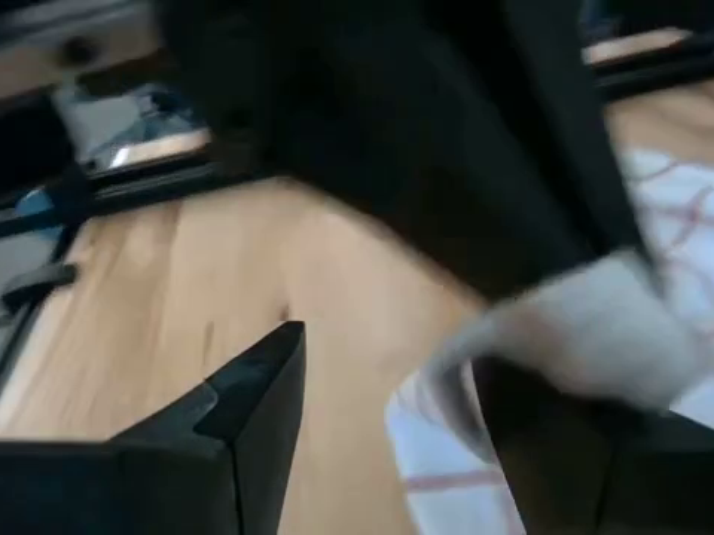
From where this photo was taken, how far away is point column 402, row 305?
Roughly 31.1 centimeters from the viewpoint.
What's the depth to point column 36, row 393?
I'd estimate 29.4 centimeters.
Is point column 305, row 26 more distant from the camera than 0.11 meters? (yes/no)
No.
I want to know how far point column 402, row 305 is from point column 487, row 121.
I'd say 24.5 centimeters.
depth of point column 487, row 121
7.1 centimeters, roughly.
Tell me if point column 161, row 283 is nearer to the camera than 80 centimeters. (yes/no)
Yes.
